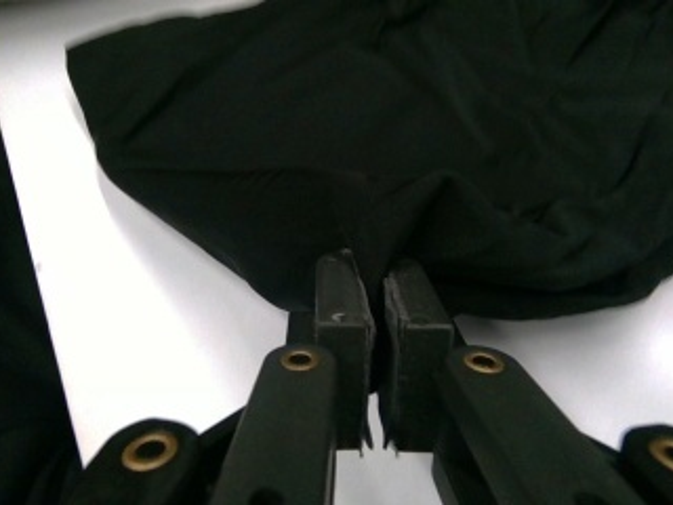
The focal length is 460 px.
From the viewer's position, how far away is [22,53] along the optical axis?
24.7 cm

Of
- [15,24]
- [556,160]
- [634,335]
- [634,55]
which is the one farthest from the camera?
[15,24]

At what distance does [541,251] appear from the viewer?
0.127 m

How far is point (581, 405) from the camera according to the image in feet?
0.442

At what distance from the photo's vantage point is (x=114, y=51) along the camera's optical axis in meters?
0.203

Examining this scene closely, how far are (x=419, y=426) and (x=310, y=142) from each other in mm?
127

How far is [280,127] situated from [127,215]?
0.071 meters

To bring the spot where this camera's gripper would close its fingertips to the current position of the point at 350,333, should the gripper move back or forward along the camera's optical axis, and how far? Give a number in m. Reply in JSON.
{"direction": "back", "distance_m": 0.035}

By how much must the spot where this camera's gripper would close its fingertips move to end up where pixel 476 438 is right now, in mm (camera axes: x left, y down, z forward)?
(-13, 15, -54)

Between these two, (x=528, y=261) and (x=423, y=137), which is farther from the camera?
(x=423, y=137)

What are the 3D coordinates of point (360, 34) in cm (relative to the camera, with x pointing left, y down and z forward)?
(-1.1, -10.1, 21.1)

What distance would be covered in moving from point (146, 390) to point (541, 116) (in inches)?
6.81

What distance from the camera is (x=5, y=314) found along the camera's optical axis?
0.245m

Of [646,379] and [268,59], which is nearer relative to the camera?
[646,379]

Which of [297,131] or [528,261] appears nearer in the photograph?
[528,261]

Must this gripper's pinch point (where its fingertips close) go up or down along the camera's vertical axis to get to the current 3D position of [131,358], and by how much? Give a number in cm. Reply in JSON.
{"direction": "down", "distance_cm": 2.6}

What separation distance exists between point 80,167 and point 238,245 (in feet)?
0.319

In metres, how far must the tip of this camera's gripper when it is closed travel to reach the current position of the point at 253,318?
0.054

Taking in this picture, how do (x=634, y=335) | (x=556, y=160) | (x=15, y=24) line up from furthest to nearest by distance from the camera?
(x=15, y=24), (x=556, y=160), (x=634, y=335)

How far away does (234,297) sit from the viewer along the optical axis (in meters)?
0.158

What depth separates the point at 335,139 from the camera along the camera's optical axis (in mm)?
180

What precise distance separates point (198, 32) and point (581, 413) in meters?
0.218

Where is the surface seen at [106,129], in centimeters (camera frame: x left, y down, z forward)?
(9.7, -5.2, 18.8)

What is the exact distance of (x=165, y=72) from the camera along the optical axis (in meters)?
0.199

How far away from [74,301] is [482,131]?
6.46 inches

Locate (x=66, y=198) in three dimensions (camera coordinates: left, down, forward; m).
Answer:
(0.113, -0.022, 0.186)

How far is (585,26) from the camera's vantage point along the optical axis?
0.678 feet
